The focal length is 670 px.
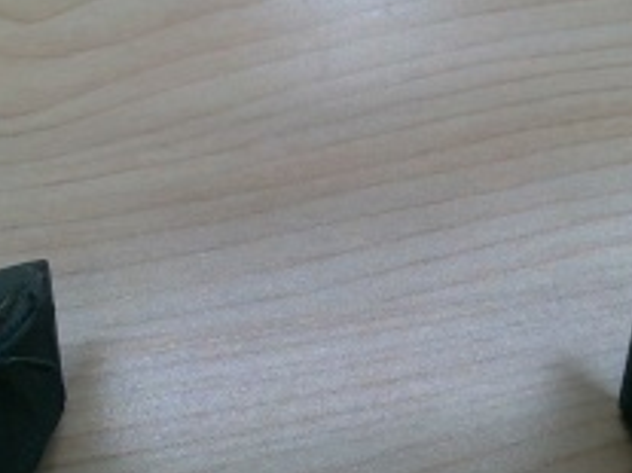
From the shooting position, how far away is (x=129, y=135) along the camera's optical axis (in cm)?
12.2

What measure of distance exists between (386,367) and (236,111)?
0.183 feet

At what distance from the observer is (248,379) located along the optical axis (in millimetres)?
100

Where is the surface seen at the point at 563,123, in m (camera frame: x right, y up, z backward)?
(0.045, 0.021, -0.127)

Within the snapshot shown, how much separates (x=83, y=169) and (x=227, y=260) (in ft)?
0.10

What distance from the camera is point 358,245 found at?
0.369ft

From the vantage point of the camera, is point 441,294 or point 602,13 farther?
point 602,13

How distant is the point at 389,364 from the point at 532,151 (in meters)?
0.05

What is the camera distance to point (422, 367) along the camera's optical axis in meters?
0.10

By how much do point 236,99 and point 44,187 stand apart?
0.04 meters

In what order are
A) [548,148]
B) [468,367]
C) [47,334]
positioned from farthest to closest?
[548,148] > [468,367] > [47,334]

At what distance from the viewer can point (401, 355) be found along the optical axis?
10.3cm

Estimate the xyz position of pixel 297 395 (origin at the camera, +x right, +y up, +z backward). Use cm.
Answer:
(-0.3, -2.4, -9.9)

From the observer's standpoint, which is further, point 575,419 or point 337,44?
point 337,44

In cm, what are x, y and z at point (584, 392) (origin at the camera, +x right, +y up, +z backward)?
(4.1, -2.4, -10.2)

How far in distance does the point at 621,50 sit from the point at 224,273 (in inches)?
3.58

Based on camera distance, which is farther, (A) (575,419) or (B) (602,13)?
(B) (602,13)

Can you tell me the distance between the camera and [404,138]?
124mm

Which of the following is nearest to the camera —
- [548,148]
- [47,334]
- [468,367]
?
[47,334]

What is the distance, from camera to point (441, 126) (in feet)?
0.41

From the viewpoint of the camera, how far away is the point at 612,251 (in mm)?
114

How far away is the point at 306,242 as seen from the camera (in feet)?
0.37

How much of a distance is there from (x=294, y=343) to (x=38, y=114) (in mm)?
66
